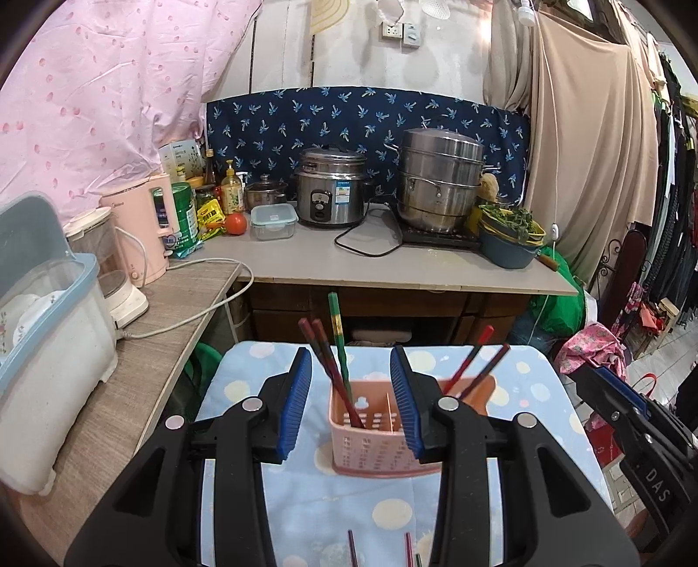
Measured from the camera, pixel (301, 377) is 10.1 cm away.
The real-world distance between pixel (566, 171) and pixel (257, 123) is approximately 137.9 cm.
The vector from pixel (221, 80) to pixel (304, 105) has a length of 47.5 cm.
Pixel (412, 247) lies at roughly 82.6 cm from the camera.
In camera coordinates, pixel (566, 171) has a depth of 82.8 cm.
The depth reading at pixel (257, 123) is 94.4 cm.
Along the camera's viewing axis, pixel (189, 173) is 88.1 cm out.
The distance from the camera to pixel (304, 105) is 90.3 cm.
